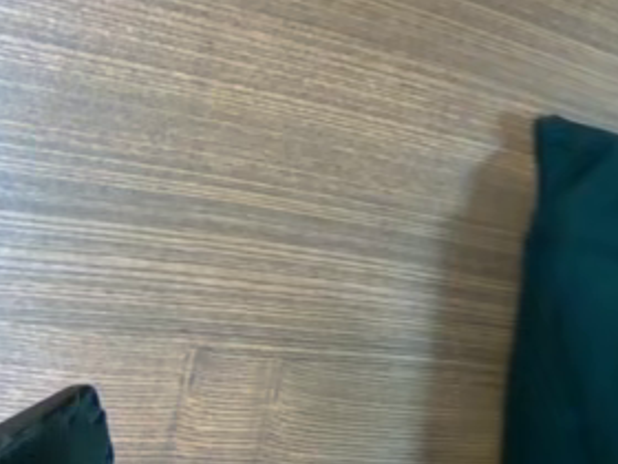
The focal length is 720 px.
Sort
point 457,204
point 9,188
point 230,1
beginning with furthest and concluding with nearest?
point 457,204 > point 230,1 > point 9,188

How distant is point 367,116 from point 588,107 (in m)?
0.127

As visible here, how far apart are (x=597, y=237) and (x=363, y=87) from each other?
13.9cm

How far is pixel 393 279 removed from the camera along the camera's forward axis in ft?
1.110

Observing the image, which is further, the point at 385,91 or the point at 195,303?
the point at 385,91

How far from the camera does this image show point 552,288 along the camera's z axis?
343 mm

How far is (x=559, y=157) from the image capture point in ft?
1.147

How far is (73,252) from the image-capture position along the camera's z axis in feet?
1.009

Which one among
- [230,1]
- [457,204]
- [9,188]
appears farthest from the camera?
[457,204]

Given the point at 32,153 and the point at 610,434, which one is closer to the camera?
the point at 32,153

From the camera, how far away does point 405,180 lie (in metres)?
0.341

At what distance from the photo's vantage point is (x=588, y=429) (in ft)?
1.109

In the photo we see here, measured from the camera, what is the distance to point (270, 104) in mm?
327

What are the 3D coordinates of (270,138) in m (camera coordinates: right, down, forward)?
(-0.016, -0.042, 0.326)

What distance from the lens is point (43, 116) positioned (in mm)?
306

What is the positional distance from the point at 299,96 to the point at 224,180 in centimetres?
5.0

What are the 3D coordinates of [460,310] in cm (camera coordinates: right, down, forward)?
(7.4, 3.8, 34.6)

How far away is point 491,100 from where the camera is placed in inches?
13.88

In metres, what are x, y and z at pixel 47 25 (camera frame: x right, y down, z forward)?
(-0.102, -0.083, 0.307)

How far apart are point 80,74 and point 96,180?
43mm

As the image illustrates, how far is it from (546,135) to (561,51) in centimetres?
5.1

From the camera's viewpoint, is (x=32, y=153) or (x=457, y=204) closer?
(x=32, y=153)

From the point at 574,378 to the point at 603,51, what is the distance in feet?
0.584
